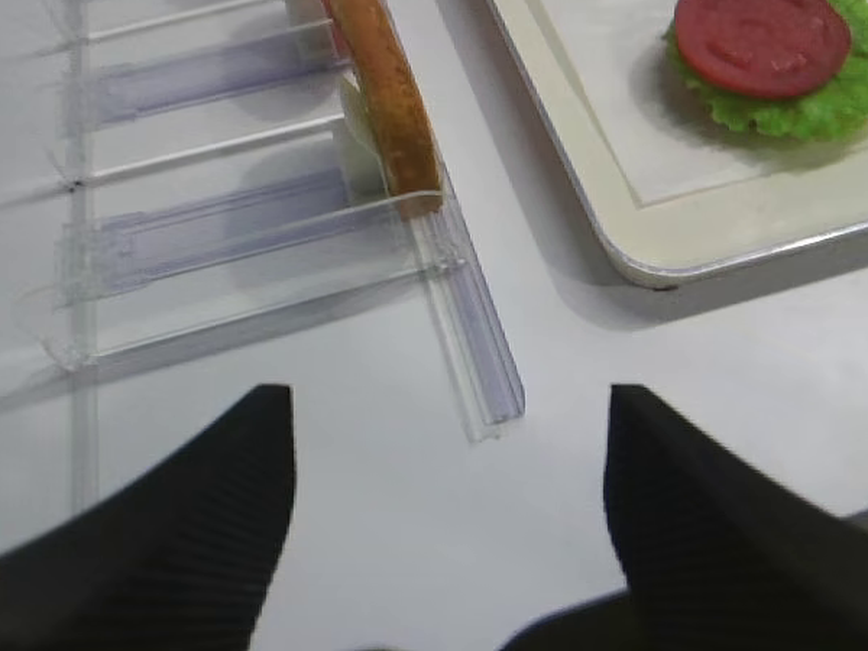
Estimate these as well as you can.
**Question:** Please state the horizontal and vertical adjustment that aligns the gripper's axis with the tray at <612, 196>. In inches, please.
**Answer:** 3.2 inches right, 0.8 inches down

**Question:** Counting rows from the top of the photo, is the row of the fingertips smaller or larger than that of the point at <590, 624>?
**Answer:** Smaller

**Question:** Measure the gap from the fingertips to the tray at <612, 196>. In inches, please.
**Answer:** 9.5 inches

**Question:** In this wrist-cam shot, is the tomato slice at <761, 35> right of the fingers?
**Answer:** Yes

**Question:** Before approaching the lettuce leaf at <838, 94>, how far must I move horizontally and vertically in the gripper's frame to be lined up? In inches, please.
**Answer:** 7.3 inches right, 1.0 inches up

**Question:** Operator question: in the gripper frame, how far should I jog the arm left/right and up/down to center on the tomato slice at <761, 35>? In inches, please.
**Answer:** 6.1 inches right, 2.0 inches up

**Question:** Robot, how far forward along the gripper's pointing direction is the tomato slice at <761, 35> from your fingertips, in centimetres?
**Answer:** 26.4 centimetres

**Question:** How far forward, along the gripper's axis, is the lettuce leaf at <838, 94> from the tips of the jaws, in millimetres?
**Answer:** 241 millimetres

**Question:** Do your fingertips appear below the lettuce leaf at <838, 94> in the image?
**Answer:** Yes

